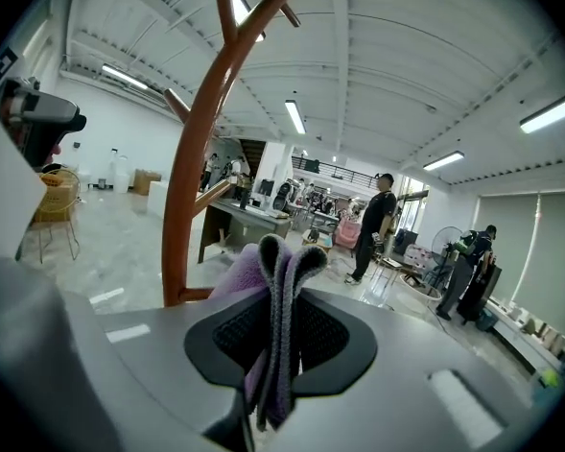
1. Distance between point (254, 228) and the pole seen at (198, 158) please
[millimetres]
about 1372 millimetres
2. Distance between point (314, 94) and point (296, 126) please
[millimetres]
about 831 millimetres
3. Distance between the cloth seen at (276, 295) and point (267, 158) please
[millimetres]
about 5091 millimetres
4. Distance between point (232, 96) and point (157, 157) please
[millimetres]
about 2916 millimetres
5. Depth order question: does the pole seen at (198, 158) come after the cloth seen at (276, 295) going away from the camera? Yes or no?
yes
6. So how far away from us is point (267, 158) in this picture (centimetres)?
about 459.4 centimetres
